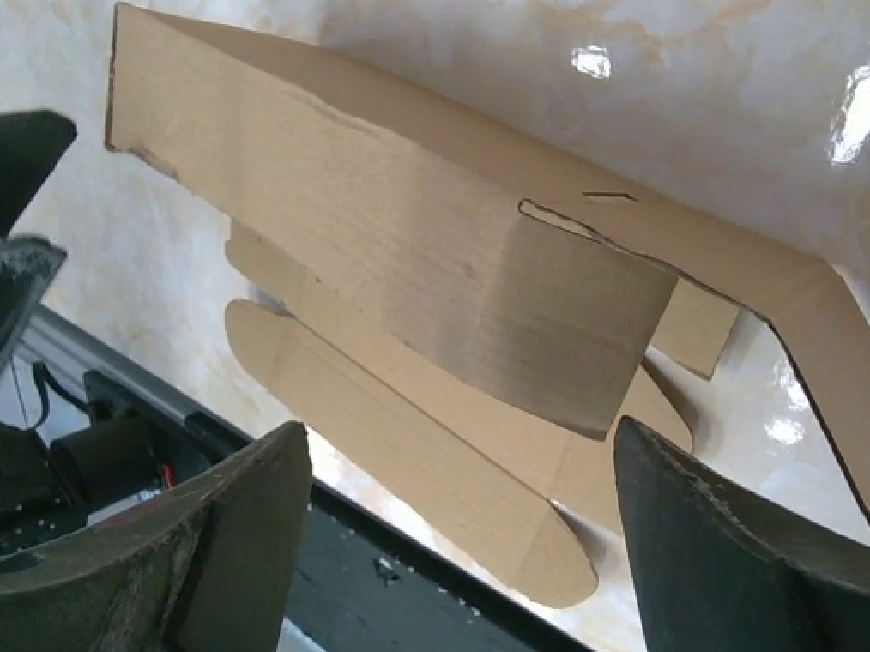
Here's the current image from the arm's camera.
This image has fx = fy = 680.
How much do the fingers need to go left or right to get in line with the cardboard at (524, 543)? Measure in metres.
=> right 0.024 metres
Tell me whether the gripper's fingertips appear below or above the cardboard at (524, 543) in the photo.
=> above
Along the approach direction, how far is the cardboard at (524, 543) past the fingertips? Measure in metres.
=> 0.045 metres
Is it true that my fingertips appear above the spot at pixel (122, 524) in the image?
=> yes
